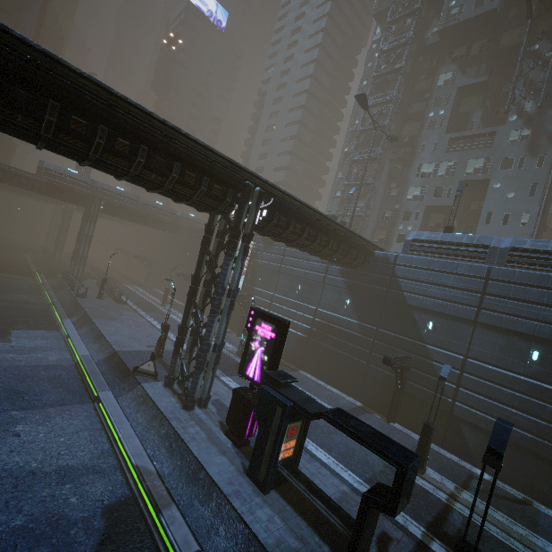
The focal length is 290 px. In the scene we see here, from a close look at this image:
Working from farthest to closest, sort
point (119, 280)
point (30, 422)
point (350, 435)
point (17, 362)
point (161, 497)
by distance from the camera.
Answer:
point (119, 280) → point (17, 362) → point (30, 422) → point (161, 497) → point (350, 435)

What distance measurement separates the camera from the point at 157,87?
234 ft

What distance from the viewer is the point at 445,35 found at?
35.8m

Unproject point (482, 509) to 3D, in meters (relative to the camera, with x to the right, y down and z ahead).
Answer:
(9.45, 10.68, 12.94)

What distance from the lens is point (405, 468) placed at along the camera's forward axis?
7661mm

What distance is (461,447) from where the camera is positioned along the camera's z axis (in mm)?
17388

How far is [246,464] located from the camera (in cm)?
1170

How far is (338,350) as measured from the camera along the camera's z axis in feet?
79.2

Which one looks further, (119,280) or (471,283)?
(119,280)

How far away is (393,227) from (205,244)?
29.3 meters

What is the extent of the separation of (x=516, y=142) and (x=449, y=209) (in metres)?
8.62

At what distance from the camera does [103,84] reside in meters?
8.69

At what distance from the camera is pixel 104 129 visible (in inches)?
379

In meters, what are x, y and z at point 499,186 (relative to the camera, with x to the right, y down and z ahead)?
(23.80, -9.52, 30.45)

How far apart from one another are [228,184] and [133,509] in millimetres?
12993

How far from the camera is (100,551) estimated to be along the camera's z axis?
812 cm

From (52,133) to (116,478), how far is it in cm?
1230

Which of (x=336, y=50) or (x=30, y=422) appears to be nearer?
(x=30, y=422)

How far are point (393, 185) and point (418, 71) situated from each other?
16.1 metres

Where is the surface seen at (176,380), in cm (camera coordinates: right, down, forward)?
(-612, 648, 1755)

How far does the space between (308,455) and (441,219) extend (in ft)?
107

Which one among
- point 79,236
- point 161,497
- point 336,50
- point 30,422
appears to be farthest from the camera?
point 336,50

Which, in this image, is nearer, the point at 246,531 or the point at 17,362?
the point at 246,531
